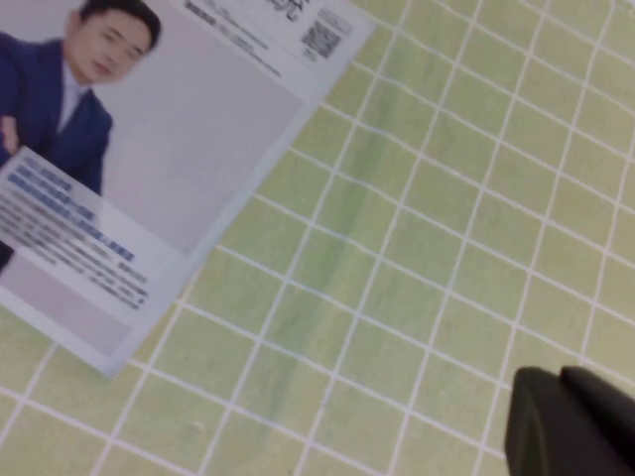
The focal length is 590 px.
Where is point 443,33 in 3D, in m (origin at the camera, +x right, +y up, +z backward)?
(0.095, 0.152, -0.429)

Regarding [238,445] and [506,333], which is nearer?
[238,445]

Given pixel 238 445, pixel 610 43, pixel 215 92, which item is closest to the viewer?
pixel 238 445

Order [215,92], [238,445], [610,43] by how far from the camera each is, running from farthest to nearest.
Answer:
[610,43]
[215,92]
[238,445]

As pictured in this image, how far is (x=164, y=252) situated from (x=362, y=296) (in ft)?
0.39

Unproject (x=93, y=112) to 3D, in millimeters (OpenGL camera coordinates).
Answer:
(-125, 78, -349)

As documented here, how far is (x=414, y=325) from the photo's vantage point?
1.189 ft

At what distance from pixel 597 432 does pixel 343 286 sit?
0.27 metres

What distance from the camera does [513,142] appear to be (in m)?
0.42

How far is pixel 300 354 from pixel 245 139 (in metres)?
0.14

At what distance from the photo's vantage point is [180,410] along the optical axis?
31.8 cm

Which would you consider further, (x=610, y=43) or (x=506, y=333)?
(x=610, y=43)

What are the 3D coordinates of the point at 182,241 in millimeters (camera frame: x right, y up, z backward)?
(-73, 3, -342)

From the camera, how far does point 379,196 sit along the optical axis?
1.251ft

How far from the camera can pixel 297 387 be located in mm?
335

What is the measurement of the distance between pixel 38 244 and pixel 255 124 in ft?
0.47

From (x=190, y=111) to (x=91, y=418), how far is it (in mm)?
184

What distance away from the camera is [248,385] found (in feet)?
1.08

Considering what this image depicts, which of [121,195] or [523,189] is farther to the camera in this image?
[523,189]

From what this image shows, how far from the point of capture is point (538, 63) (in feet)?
1.45

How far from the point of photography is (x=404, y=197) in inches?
15.18

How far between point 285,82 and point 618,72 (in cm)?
26.3

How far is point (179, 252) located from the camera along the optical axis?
0.34 meters
